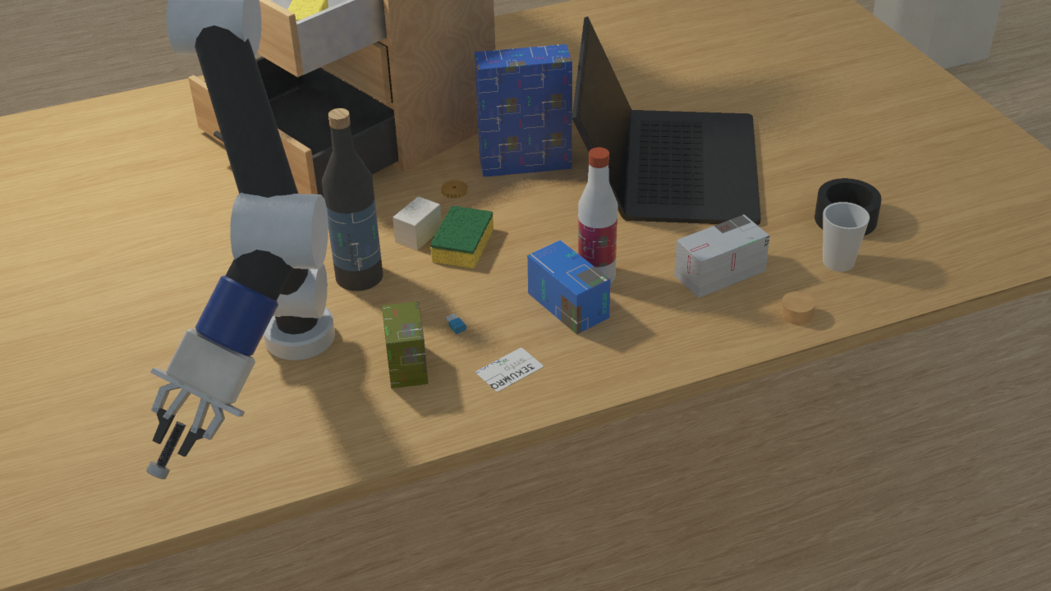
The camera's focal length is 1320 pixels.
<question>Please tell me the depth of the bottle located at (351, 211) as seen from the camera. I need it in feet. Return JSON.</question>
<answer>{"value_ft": 6.5}</answer>
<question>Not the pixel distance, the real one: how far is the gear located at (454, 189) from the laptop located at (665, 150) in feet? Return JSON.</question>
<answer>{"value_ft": 1.3}</answer>
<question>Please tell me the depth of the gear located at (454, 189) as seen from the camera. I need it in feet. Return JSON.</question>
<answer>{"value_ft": 7.4}</answer>
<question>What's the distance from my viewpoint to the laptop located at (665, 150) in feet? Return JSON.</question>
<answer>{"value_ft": 7.7}</answer>
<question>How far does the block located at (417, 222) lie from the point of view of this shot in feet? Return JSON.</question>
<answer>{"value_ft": 7.0}</answer>
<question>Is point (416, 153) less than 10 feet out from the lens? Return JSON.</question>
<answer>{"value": true}</answer>
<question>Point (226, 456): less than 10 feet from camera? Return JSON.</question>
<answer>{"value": true}</answer>
